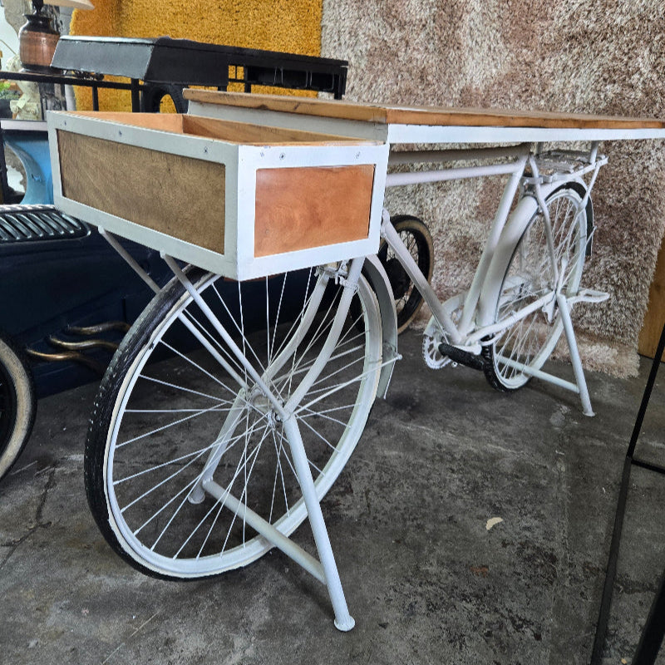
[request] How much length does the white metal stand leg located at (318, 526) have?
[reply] 0.36 m.
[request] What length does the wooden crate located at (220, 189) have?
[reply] 0.44 m.
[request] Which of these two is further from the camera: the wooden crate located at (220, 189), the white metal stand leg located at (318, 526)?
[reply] The white metal stand leg.
